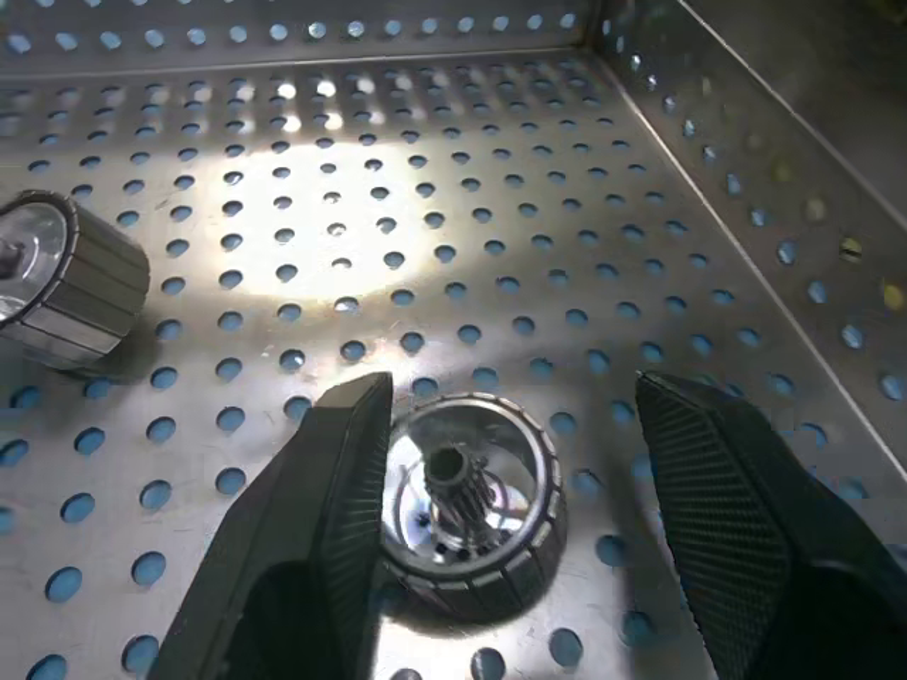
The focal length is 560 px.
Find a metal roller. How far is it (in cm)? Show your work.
Pixel: (74, 276)
Opposite edges: (74, 203), (74, 367)
Size in the image = 367 - 203 = 164 px
Real size ≈ 3.7 cm
Distance = focal length · real size / size in the image = 560 · 3.7 / 164 = 12.6 cm
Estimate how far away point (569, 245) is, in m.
0.17
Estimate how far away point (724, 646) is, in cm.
7.3
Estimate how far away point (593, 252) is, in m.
0.17
